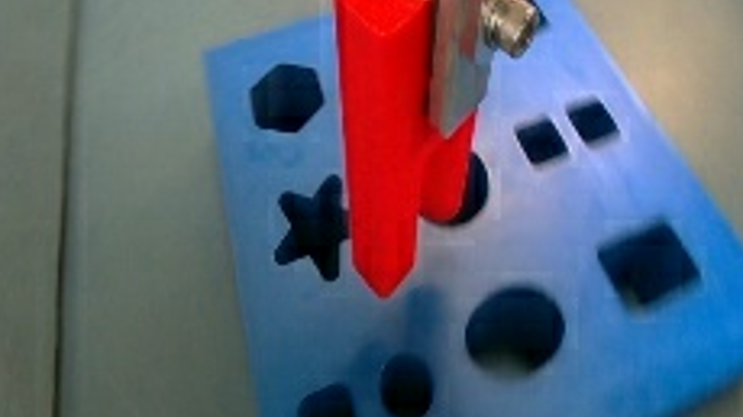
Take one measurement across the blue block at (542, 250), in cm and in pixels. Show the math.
Real span ≈ 22.8 cm
Opposite edges: (245, 326), (715, 206)
Span in the image = √((715 − 245)² + (326 − 206)²) = 485 px
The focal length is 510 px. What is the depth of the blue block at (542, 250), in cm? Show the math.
Depth = focal length × real span / span in the image = 510 × 22.8 / 485 = 24.0 cm
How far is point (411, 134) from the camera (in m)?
0.141
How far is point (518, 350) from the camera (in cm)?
26.0
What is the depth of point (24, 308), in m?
0.255
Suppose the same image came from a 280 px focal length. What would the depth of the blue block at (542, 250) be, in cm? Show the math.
Depth = focal length × real span / span in the image = 280 × 22.8 / 485 = 13.2 cm
